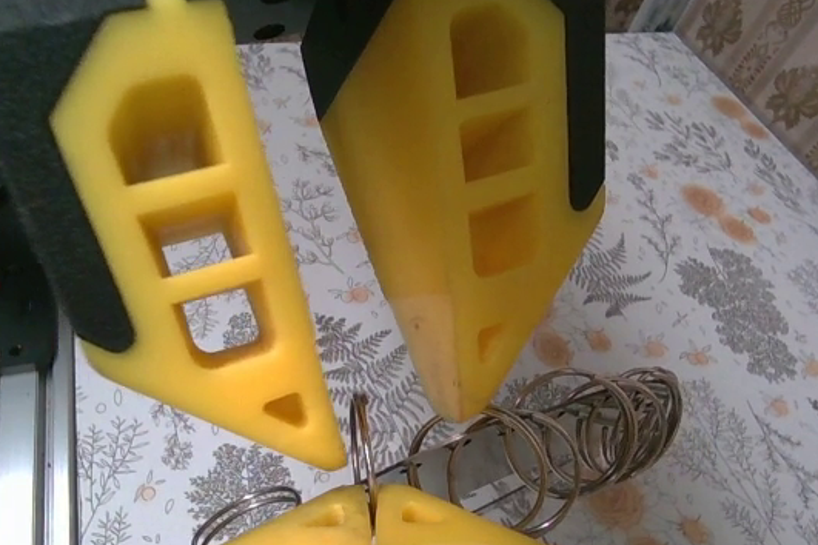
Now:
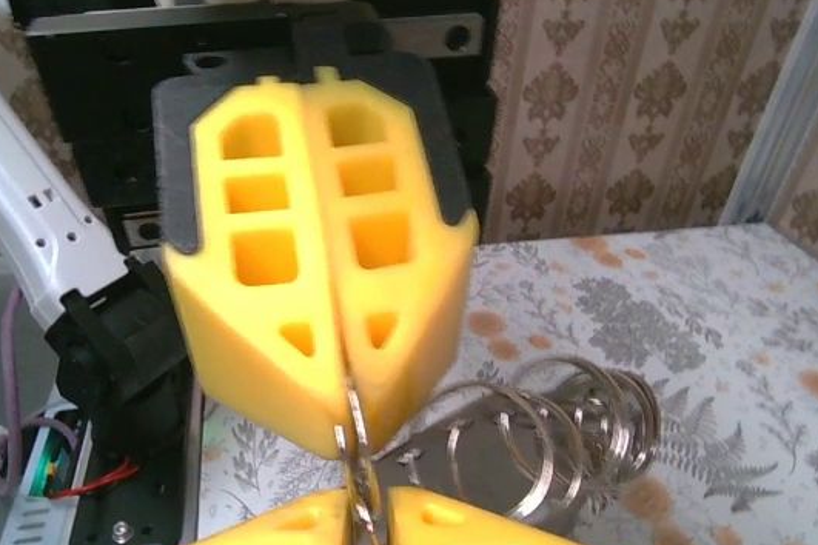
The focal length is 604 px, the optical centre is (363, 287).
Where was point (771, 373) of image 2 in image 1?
[657, 186]
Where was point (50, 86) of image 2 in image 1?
moved
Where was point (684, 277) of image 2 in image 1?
hidden
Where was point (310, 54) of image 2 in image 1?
moved
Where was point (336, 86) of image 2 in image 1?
moved
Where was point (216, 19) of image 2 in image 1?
moved
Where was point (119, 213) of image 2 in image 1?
moved
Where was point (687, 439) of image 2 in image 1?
hidden
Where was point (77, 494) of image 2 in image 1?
out of view
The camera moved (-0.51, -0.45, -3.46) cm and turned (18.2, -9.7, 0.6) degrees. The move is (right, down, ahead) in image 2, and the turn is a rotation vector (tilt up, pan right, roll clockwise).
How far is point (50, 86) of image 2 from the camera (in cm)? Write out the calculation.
In image 1: it moved, so can't triangulate
Depth ≈ 12.0 cm
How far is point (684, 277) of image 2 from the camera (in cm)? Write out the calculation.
In image 1: hidden, so can't triangulate
Depth ≈ 67.3 cm
